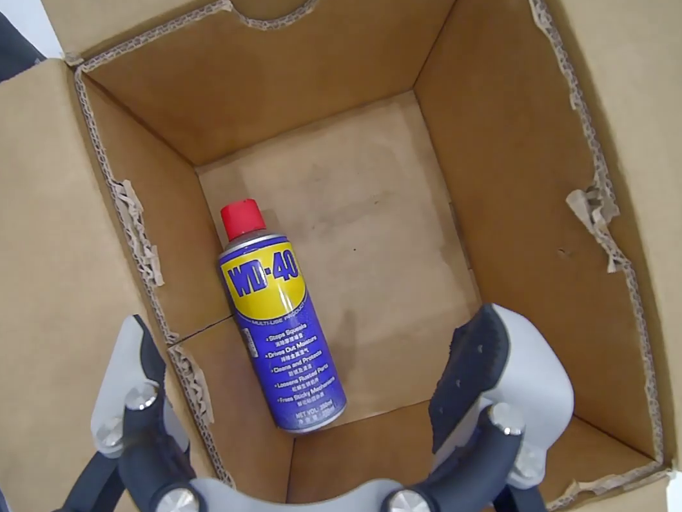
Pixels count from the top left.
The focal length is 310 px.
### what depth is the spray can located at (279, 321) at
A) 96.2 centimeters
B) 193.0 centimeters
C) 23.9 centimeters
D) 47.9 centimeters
C)

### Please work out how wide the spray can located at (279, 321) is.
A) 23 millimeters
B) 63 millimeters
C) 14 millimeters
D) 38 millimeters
B)

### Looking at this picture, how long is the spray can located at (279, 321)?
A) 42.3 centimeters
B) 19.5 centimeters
B)

